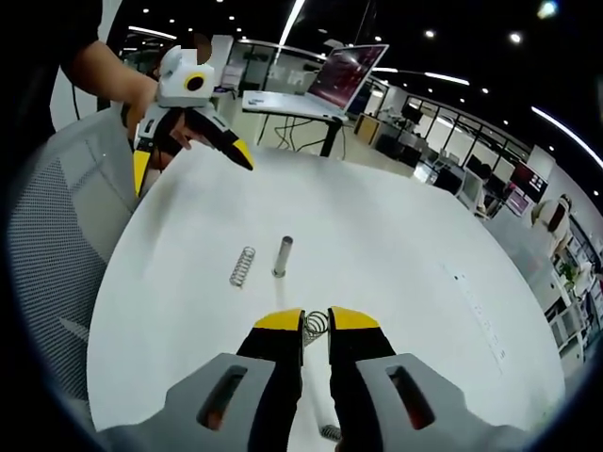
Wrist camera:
Estimate how far from the lens the bare metal pin at [281, 256] is. Answer in centimetres. Tell me briefly.
=> Estimated at 21.7 centimetres.
Please report the distance between the lens and pixel [171, 176]. Answer in centimetres. Tell me briefly.
=> 32.8 centimetres from the camera.
How much further from the camera does the loose spring at [243, 266] appear to be than pixel [238, 327]? Answer in centimetres. Tell me briefly.
=> 5.2 centimetres behind.
From where this photo was taken, how far away is pixel [319, 62]? Answer in centimetres. Tell me briefly.
=> 402.4 centimetres, roughly.
Tell me how far into the scene pixel [475, 276] sits, measured from the camera. Answer in centimetres. Tell me briefly.
=> 35.3 centimetres or so.
depth of pixel [467, 230]
Answer in centimetres. Answer in a sentence.
=> It's roughly 57.0 centimetres from the lens.
